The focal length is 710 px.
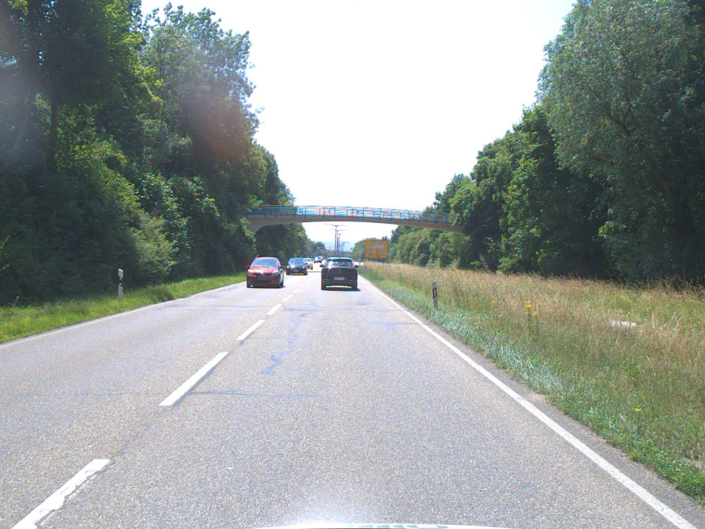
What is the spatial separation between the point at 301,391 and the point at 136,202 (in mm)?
27180

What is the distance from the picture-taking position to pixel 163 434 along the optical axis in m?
6.12

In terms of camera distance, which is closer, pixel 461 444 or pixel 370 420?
pixel 461 444

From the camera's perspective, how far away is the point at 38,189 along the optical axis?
90.3 ft

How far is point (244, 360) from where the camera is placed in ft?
34.1

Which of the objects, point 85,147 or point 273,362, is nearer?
point 273,362

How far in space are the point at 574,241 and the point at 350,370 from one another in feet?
142

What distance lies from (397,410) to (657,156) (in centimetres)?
2716

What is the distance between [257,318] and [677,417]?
39.5 ft

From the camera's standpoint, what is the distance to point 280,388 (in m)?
8.45

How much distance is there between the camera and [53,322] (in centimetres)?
1486

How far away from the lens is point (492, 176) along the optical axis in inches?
2654

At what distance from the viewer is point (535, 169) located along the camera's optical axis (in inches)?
1905

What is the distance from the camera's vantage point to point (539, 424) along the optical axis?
6707mm

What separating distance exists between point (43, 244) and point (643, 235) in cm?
2745

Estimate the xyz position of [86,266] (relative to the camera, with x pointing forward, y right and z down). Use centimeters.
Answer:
(2715, -1015, 7)

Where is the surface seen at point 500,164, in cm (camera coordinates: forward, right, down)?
(6589, 1372, -883)

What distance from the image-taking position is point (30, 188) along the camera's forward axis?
91.1 ft

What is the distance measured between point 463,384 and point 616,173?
24.2 metres

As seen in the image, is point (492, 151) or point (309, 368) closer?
point (309, 368)

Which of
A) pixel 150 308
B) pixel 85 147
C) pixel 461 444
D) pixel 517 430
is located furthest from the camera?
pixel 85 147

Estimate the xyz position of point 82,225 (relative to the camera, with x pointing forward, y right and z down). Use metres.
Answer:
(28.77, -10.90, -1.51)

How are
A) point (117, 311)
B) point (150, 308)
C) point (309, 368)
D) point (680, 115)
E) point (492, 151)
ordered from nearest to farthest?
1. point (309, 368)
2. point (117, 311)
3. point (150, 308)
4. point (680, 115)
5. point (492, 151)
